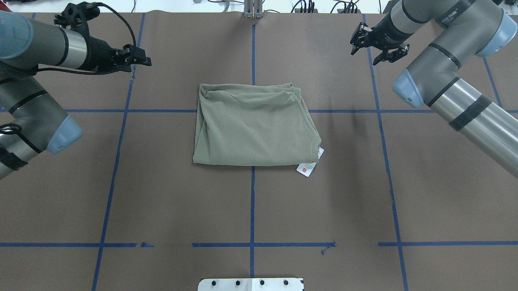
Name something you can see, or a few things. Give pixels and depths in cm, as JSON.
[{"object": "aluminium frame post", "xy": [253, 9], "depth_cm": 99.1}]
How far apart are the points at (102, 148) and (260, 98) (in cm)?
49.9
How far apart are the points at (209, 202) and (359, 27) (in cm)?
60.3
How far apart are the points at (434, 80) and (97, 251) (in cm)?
88.5
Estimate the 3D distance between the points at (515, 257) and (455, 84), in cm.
57.0
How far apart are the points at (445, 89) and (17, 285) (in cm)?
107.4
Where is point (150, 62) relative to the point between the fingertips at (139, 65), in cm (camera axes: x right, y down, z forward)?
3.9, -0.2, -2.7
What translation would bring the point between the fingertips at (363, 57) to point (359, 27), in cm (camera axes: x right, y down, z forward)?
-4.6, -4.2, -10.3
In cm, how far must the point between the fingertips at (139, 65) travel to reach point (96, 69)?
14.9
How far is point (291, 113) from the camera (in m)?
0.883
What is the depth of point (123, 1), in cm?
120.1
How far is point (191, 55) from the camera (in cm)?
97.4
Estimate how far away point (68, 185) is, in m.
0.803
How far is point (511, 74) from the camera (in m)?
0.954
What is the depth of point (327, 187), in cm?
81.6
